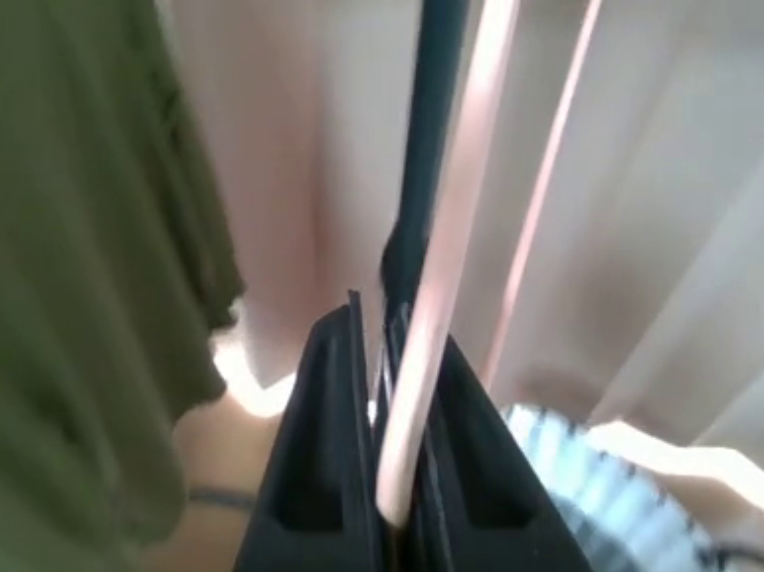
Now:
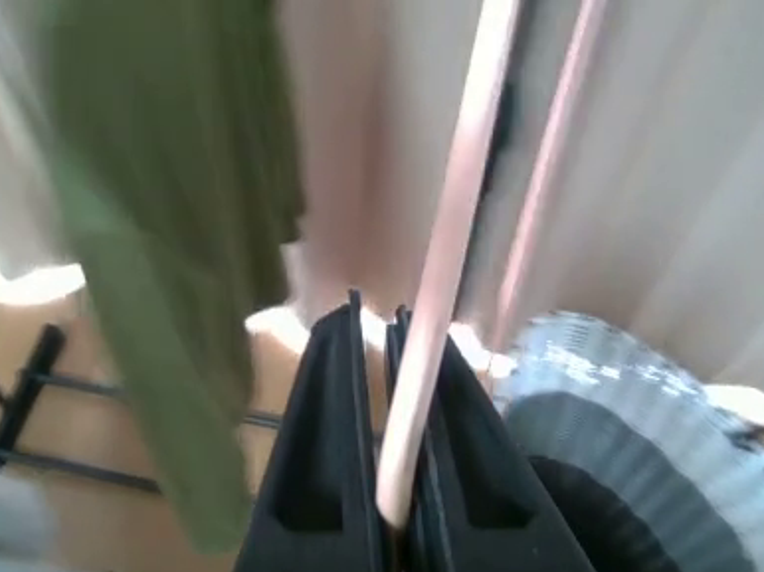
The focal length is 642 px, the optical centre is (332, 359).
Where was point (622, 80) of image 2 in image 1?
[586, 155]
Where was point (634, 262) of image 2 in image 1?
[607, 329]
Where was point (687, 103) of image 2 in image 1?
[658, 179]
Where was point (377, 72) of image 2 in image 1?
[323, 143]
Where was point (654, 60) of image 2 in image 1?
[620, 137]
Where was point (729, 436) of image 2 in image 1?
[697, 552]
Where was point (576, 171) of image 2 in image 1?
[542, 242]
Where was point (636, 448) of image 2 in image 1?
[603, 541]
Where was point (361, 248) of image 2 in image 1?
[320, 309]
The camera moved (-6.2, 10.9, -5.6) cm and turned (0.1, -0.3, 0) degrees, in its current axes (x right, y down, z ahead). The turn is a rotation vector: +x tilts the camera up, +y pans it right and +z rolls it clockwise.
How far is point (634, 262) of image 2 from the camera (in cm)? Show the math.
In image 1: (607, 329)
Lens distortion: small
Without the rotation = (607, 329) rotated by (-0.1, 0.3, 0) degrees = (611, 330)
Shift in y = 330 - 262 = 68 px
Pixels from centre = 330 - 359 = -29 px
Depth = (focal length · move down - pixels from centre · move ahead) / shift = (642 · 10.9 - (-29) · (-5.6)) / 68 = (6997.8 - 162.4) / 68 = 6835.4 / 68 = 100.5 cm
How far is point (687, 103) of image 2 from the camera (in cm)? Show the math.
In image 1: (658, 179)
Lens distortion: small
Without the rotation = (658, 179) rotated by (-0.1, 0.3, 0) degrees = (662, 180)
Shift in y = 180 - 103 = 77 px
Pixels from centre = 180 - 359 = -179 px
Depth = (focal length · move down - pixels from centre · move ahead) / shift = (642 · 10.9 - (-179) · (-5.6)) / 77 = (6997.8 - 1002.4) / 77 = 5995.4 / 77 = 77.9 cm
